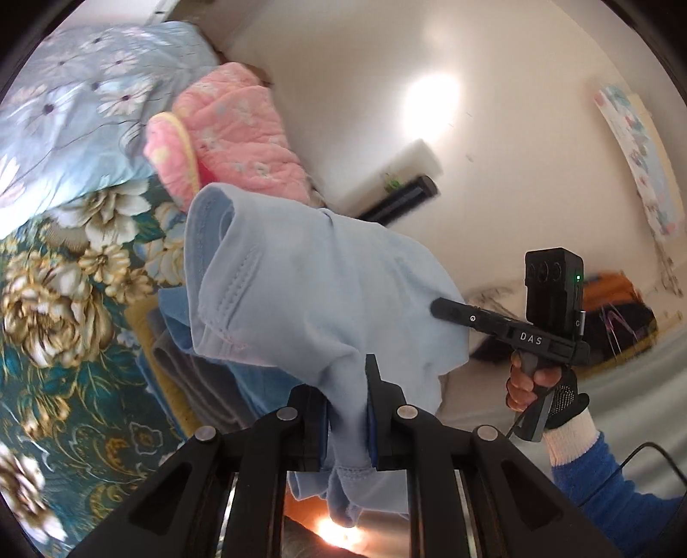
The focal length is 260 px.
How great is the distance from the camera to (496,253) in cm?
139.3

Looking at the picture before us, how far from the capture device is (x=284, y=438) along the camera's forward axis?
7.1 cm

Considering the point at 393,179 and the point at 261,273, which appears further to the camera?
the point at 393,179

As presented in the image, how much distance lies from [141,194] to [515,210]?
5.462 feet

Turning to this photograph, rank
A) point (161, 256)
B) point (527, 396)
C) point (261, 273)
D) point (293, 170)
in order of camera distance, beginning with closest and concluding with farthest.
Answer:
point (261, 273) → point (527, 396) → point (161, 256) → point (293, 170)

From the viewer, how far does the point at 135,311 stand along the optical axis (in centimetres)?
24.3

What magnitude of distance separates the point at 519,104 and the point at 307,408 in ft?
5.674

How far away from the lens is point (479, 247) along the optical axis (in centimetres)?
143.6

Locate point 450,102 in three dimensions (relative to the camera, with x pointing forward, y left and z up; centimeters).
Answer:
(114.2, -62.9, 112.0)

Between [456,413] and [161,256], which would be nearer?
[161,256]

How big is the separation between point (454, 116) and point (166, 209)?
1522 millimetres

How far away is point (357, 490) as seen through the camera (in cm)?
9.4

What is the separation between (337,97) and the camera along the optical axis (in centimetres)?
142.0

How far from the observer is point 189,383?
0.214 meters

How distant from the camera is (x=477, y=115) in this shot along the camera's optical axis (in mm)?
1106

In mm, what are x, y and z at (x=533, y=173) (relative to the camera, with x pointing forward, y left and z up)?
(1087, -1084, 687)

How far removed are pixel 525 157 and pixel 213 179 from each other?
153.8 centimetres
